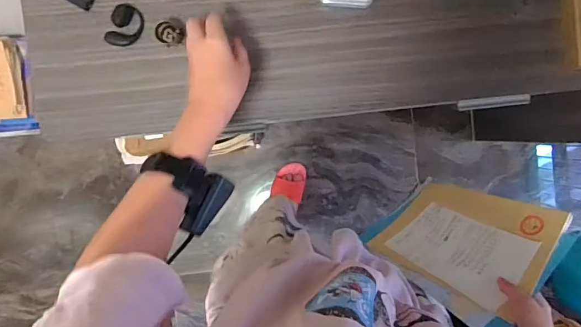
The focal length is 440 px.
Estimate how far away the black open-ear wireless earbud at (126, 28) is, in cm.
56.4
